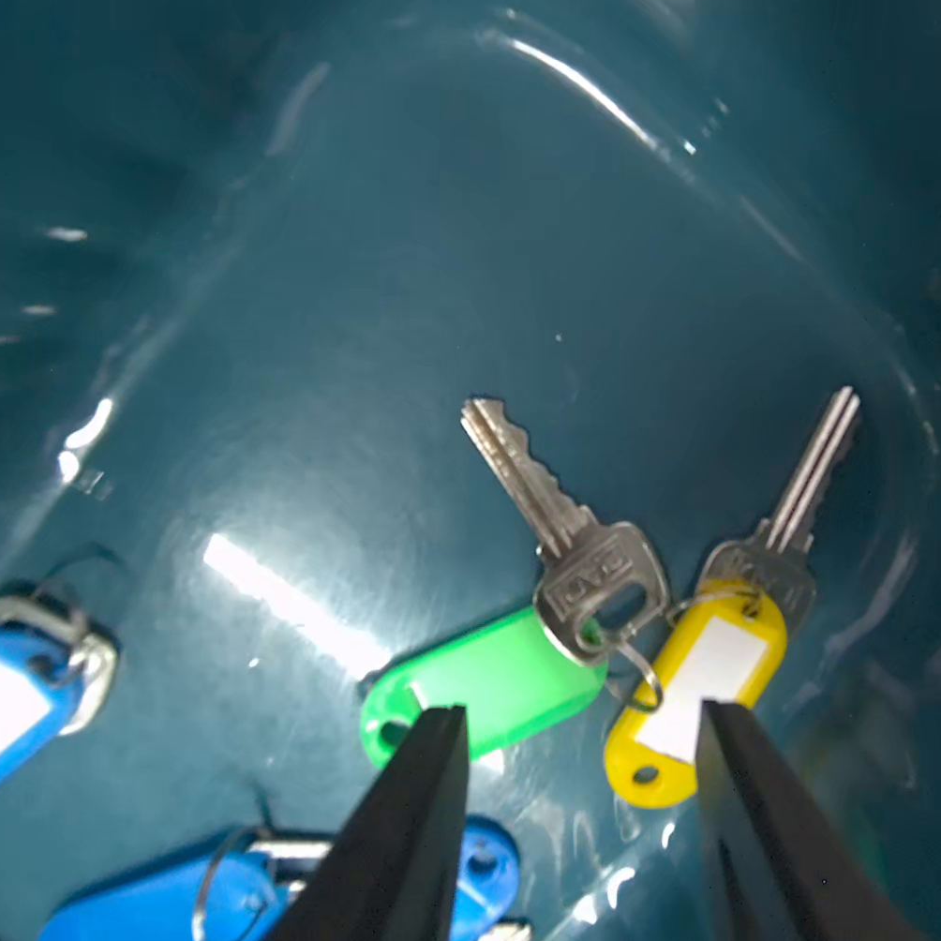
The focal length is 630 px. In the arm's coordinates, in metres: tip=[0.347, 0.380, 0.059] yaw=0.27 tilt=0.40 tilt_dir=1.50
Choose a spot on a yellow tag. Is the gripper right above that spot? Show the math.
Yellow tag: at (720, 657)
Where the gripper would land: (565, 646)
Gap right in the picture ≈ 0.031 m
Gap up in the picture ≈ -0.002 m
Picture right, in the arm's axes = (cos(yaw), sin(yaw)) = (cos(0.27), sin(0.27)) = (0.964, 0.267)
Picture up, in the arm's axes = (-sin(yaw), cos(yaw)) = (-0.267, 0.964)
Move = gap right × picture right + gap up × picture up = 0.031 × (0.964, 0.267) + (-0.002) × (-0.267, 0.964) = (0.030, 0.006) m
Goal = tip + move = (0.347, 0.380) + (0.030, 0.006) = (0.377, 0.386) m
Distance to move = √(0.030² + 0.006²) = 0.031 m
Lined up (within 0.02 m)? 0.031 ≥ 0.02, so no
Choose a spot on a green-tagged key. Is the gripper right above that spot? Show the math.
Green-tagged key: at (520, 689)
Where the gripper would land: (565, 646)
Gap right in the picture ≈ -0.008 m
Gap up in the picture ≈ -0.008 m
Picture right, in the arm's axes = (cos(yaw), sin(yaw)) = (cos(0.27), sin(0.27)) = (0.964, 0.267)
Picture up, in the arm's axes = (-sin(yaw), cos(yaw)) = (-0.267, 0.964)
Move = gap right × picture right + gap up × picture up = -0.008 × (0.964, 0.267) + (-0.008) × (-0.267, 0.964) = (-0.006, -0.010) m
Goal = tip + move = (0.347, 0.380) + (-0.006, -0.010) = (0.341, 0.370) m
Distance to move = √((-0.006)² + (-0.010)²) = 0.012 m
Lined up (within 0.02 m)? 0.012 < 0.02, so yes
